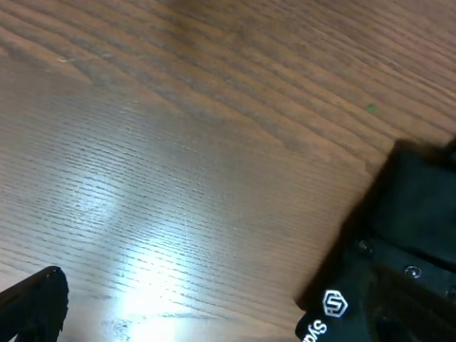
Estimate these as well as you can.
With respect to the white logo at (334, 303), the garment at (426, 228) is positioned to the right in the frame.
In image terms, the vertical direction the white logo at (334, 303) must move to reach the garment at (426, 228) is up.
